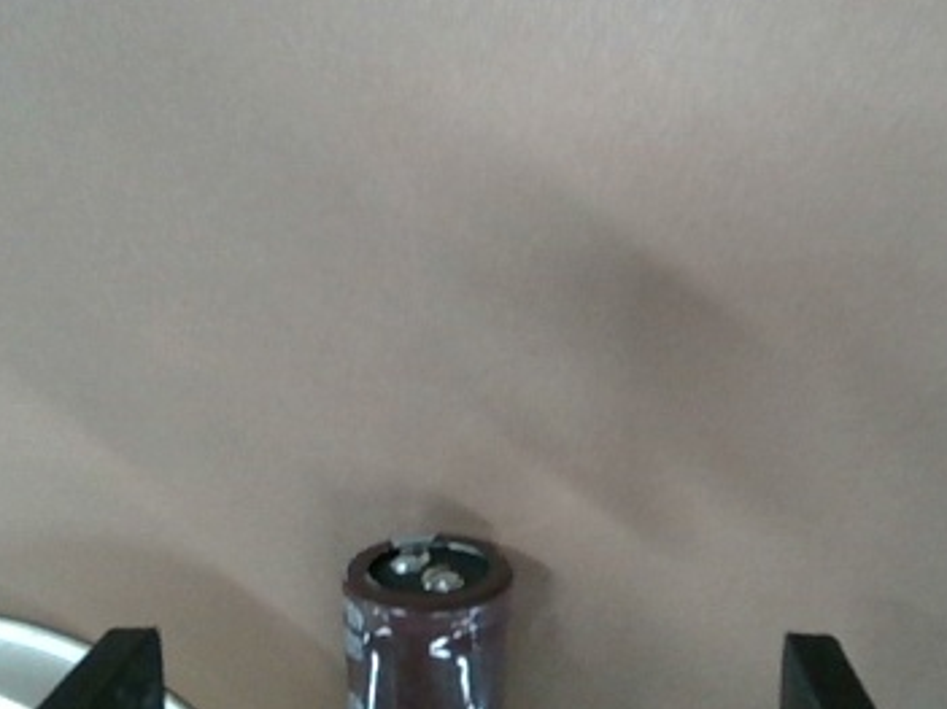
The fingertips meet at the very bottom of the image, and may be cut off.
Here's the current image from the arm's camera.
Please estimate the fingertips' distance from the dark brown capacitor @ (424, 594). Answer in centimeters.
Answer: 1.8 cm.
